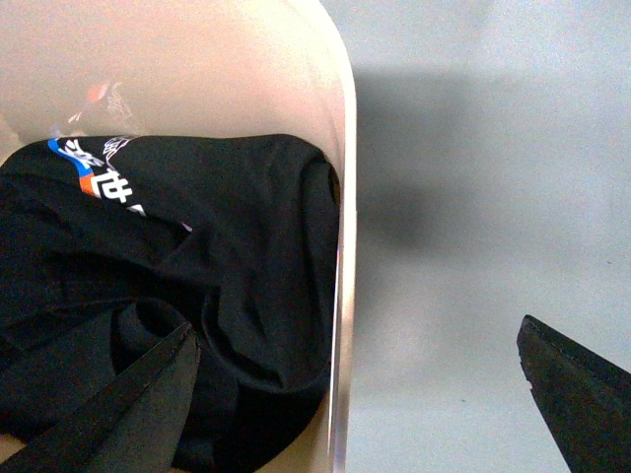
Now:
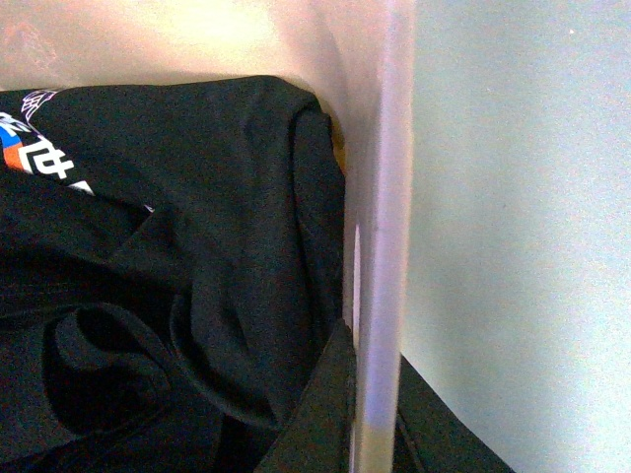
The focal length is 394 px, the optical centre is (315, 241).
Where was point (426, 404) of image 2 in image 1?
on the gripper
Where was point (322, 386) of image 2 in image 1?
on the gripper
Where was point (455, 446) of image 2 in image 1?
on the gripper
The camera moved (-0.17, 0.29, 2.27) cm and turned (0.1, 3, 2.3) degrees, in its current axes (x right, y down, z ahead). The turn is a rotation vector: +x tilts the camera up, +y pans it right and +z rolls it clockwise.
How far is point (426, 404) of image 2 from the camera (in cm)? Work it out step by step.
Same point in image 1: it moves with the camera, so can't triangulate
Depth by eye: about 7.1 cm
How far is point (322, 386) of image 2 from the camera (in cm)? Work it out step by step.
Same point in image 1: it moves with the camera, so can't triangulate
Depth by eye: about 7.4 cm
